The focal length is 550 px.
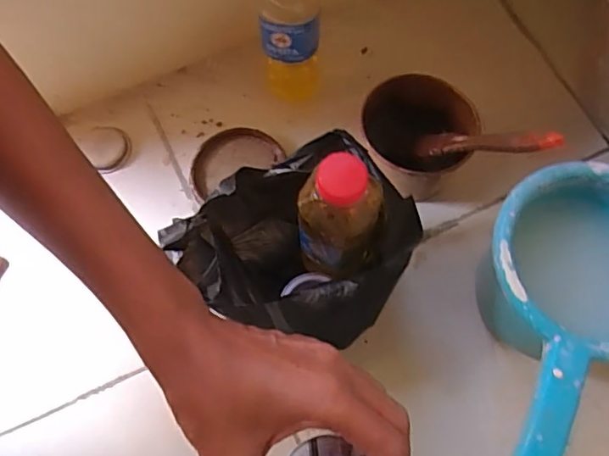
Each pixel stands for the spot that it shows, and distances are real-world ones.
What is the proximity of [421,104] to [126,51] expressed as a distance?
0.926 ft

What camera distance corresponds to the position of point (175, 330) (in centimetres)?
26.0

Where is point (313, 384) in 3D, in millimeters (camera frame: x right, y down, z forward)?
(4, 73, 259)

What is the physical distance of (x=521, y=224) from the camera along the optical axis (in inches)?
17.77

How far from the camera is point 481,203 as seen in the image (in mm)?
534

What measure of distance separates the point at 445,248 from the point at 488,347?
0.10 metres

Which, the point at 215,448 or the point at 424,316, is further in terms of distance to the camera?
the point at 424,316

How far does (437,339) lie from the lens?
1.598 feet

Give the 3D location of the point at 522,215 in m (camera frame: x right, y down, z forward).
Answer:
(0.177, -0.010, 0.449)

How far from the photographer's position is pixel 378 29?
23.43 inches

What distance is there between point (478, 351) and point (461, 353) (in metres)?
0.01

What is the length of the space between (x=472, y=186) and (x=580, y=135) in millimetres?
134

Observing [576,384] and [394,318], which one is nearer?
[576,384]

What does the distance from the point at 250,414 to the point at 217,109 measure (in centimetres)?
38.4

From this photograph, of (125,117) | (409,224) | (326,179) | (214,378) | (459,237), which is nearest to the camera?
(214,378)

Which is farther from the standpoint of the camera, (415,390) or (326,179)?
(415,390)

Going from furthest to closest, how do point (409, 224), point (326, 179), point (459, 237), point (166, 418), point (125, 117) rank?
point (125, 117) > point (459, 237) > point (166, 418) > point (409, 224) > point (326, 179)

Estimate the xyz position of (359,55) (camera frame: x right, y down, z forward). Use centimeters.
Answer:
(5.9, -18.6, 59.6)

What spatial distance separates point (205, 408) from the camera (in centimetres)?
25.7

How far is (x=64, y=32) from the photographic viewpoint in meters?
0.50

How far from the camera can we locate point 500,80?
593 millimetres

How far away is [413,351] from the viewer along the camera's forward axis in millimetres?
489

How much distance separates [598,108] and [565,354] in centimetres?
30.4
